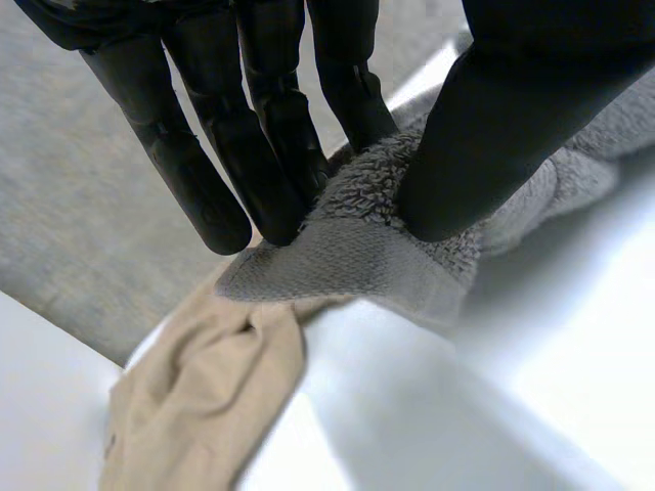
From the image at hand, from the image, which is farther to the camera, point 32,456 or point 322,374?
point 32,456

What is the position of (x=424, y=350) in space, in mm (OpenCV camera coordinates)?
(62, 65, 259)

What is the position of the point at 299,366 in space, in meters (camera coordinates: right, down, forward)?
(-0.022, 0.091, 0.309)

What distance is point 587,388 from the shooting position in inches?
7.78

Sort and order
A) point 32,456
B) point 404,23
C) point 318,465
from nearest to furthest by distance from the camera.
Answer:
point 318,465 < point 32,456 < point 404,23

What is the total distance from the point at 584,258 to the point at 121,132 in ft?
1.891

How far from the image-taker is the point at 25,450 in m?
0.396

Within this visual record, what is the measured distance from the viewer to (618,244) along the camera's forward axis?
23.8 centimetres

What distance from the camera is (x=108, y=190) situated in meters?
0.576

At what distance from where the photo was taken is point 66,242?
0.570 metres

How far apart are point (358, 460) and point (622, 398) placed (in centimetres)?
14.0

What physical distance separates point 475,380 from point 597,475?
0.068 m

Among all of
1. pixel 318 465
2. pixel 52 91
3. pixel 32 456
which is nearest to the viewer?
pixel 318 465

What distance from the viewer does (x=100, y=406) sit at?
51.9cm

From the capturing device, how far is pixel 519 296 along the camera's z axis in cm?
24.8

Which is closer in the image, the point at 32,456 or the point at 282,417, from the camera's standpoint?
the point at 282,417

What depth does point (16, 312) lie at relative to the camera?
0.542 m

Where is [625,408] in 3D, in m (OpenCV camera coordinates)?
(0.139, 0.075, 0.186)

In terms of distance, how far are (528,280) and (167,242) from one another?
0.535 m

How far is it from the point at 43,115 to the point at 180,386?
0.438m

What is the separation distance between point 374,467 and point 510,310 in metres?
0.123

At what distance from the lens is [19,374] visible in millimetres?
469

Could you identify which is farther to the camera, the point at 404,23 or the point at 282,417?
the point at 404,23
